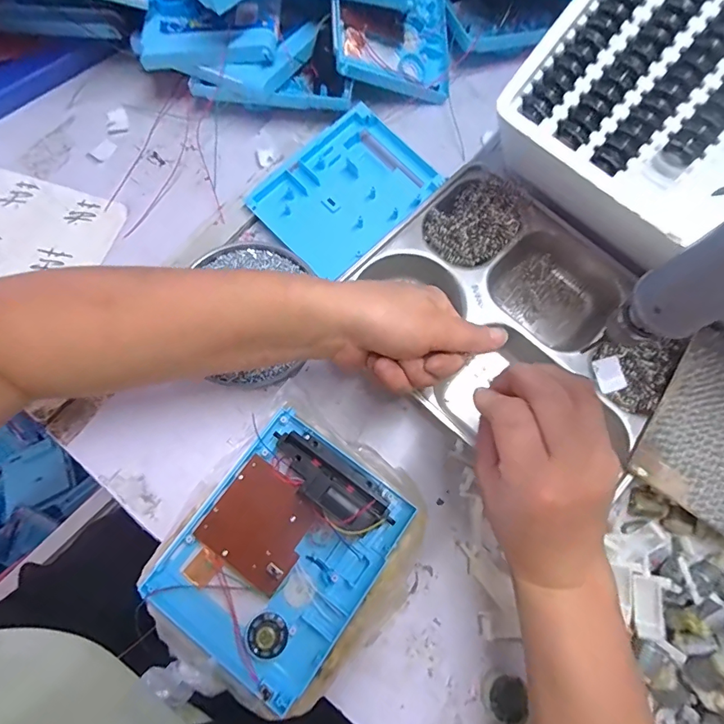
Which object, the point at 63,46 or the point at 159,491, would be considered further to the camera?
the point at 63,46

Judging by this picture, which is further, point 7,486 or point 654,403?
point 7,486

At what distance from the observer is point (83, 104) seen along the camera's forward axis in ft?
1.558

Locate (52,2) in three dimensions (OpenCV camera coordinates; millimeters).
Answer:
(-329, -382, 466)

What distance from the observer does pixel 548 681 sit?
251mm

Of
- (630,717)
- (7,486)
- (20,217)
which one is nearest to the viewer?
(630,717)

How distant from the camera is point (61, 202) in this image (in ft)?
1.458

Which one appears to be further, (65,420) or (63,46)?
(63,46)

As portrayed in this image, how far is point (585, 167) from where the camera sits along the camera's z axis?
321 millimetres

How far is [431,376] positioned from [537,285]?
0.630ft

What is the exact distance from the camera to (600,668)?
23.5 centimetres

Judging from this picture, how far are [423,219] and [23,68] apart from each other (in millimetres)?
456

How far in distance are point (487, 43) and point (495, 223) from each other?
0.233 meters

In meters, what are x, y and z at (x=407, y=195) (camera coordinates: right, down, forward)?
(0.044, -0.163, 0.433)

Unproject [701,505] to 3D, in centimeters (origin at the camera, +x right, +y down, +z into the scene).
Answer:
(25.5, 10.8, 33.6)

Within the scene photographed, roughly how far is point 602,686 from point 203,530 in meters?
0.263

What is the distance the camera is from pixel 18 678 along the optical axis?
0.233m

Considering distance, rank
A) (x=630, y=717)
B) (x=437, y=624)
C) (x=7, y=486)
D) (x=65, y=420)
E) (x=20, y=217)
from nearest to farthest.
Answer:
(x=630, y=717) → (x=437, y=624) → (x=65, y=420) → (x=20, y=217) → (x=7, y=486)

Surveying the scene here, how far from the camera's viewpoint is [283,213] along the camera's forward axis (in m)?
0.437

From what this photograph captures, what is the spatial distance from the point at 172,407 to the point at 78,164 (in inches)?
11.10

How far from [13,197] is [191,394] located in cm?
28.3

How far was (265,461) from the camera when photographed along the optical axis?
342mm

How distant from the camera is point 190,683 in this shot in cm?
31.2
